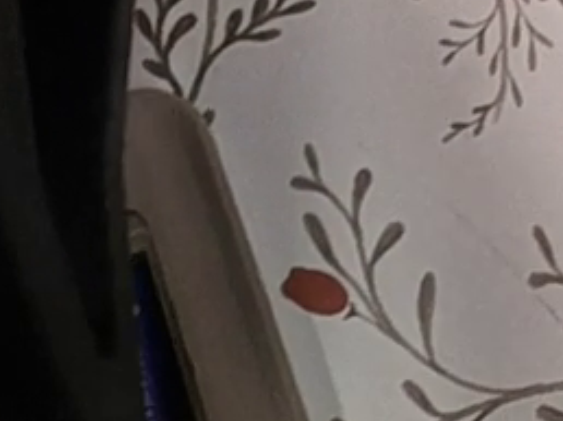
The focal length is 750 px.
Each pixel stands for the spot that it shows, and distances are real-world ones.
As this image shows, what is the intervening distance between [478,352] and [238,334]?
42mm

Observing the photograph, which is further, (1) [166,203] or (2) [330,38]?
(2) [330,38]

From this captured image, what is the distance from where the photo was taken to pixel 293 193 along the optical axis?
12.3cm

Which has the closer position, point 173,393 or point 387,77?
point 173,393

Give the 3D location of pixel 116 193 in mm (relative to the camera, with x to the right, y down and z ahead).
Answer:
(-16, -2, 72)

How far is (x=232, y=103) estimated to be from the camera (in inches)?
5.09

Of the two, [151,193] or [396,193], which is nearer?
[151,193]

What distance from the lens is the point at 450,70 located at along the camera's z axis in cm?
13.2

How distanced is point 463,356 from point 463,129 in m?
0.039

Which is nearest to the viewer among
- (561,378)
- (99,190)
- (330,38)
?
(99,190)

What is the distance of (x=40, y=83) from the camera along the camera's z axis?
72 millimetres

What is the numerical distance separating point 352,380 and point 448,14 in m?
0.071

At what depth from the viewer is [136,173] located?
10.2cm

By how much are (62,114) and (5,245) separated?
31mm

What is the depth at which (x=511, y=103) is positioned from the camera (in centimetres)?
13.0

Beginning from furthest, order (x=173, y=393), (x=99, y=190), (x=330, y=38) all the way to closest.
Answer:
(x=330, y=38), (x=173, y=393), (x=99, y=190)

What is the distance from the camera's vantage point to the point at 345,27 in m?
0.135

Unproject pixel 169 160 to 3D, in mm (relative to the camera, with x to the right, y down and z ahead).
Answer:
(-16, -7, 103)

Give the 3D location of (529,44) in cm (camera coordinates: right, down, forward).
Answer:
(4.7, -3.2, 13.4)

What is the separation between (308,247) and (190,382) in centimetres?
3.6

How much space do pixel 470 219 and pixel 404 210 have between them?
11mm

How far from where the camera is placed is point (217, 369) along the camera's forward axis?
93 millimetres

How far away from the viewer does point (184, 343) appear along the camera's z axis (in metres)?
0.095
